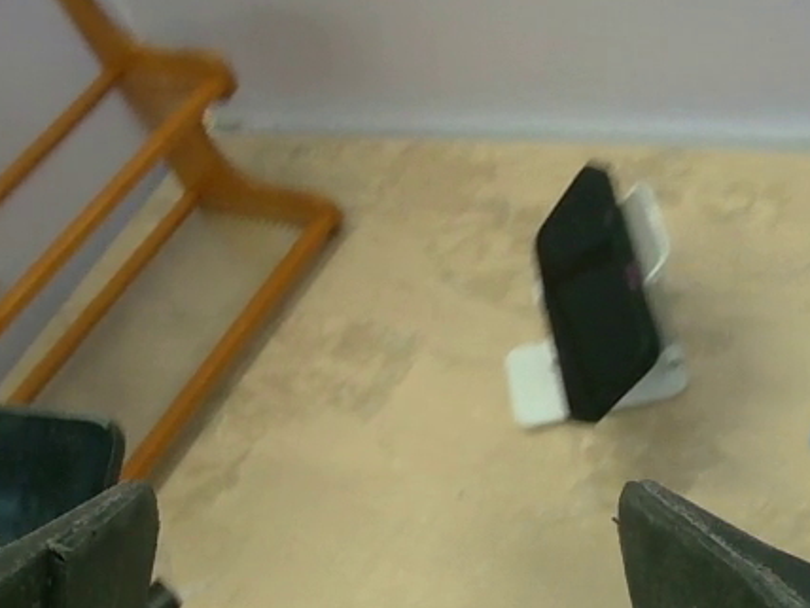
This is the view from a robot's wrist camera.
**Would the phone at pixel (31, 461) survive a crop that discards the left half of the image?
A: no B: yes**
A: no

**If the robot shifts sideways to the camera's left, does it go toward or away from the phone?
A: toward B: away from**
A: toward

